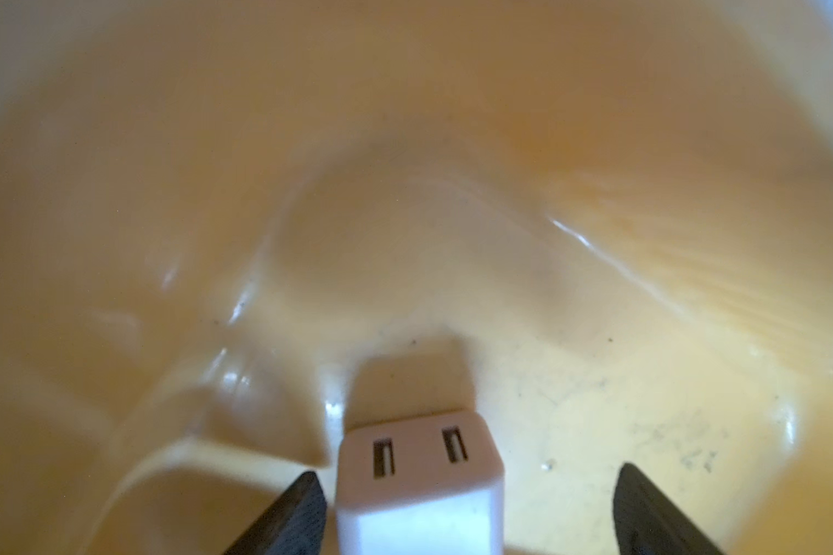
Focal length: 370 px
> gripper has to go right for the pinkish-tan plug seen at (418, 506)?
no
